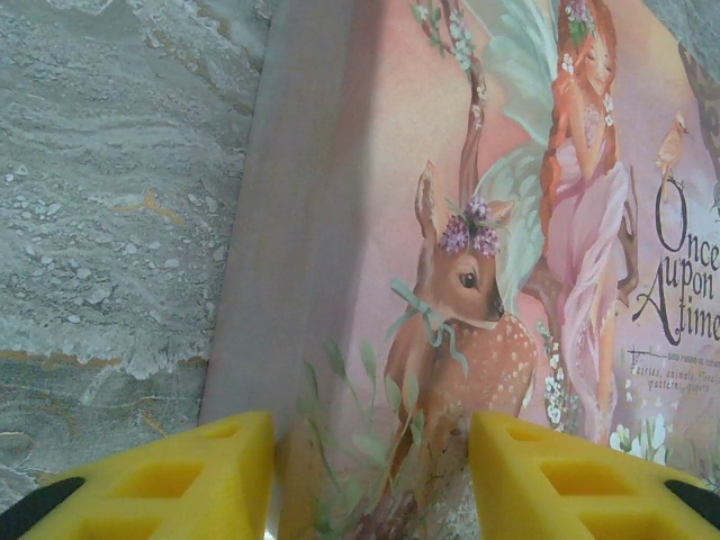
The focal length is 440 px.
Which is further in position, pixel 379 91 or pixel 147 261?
pixel 147 261

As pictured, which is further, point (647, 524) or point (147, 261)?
point (147, 261)

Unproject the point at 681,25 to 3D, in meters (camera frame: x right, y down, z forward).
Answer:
(0.275, -0.214, 0.381)

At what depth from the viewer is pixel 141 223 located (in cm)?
13.8

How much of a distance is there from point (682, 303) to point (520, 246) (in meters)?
0.096

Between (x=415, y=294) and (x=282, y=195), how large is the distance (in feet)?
0.157

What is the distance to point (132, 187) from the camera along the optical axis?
0.449 ft

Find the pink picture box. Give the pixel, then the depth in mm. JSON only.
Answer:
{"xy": [473, 225], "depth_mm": 96}

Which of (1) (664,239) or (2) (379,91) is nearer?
(2) (379,91)

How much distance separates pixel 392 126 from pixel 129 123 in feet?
0.313

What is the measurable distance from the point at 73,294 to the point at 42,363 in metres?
0.021

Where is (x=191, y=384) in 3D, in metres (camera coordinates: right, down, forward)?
(-0.057, 0.037, 0.144)

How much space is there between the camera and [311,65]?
0.374 feet

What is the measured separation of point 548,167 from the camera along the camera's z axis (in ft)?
0.369

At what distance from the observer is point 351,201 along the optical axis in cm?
8.6

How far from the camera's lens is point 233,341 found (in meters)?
0.127

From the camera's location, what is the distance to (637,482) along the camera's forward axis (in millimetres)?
62

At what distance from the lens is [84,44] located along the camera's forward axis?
0.131 metres
